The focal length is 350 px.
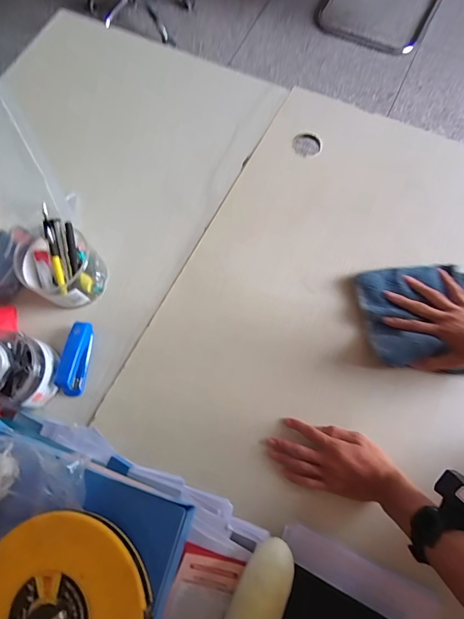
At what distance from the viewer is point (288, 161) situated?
690 millimetres

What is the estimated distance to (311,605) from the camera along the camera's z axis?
0.516m

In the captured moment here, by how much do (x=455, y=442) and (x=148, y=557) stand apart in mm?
479

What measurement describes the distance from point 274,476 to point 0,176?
2.233 feet

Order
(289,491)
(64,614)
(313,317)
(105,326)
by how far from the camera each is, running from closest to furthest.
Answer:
(64,614), (289,491), (313,317), (105,326)

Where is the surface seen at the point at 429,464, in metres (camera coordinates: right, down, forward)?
(0.305, 0.241, 0.521)

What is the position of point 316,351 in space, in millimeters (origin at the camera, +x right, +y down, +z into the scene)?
(142, 73, 578)

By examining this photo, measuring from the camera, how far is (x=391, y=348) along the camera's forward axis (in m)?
0.527

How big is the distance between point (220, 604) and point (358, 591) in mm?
187

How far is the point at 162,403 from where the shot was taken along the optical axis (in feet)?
1.829

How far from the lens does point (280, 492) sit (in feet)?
1.672

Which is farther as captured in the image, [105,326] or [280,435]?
[105,326]

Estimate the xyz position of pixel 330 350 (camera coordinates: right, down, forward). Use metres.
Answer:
(0.164, 0.072, 0.575)

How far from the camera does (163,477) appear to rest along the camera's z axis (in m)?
0.452

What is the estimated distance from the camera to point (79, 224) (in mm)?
683

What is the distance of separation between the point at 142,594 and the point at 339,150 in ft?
2.639

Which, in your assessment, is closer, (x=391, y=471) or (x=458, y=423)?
(x=391, y=471)

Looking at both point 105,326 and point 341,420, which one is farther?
point 105,326

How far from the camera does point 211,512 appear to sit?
17.71 inches

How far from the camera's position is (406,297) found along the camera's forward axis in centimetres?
57.3

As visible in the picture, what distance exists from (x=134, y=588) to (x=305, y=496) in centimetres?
27.7

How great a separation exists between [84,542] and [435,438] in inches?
20.29

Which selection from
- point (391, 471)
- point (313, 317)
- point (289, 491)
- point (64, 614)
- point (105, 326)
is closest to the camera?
point (64, 614)
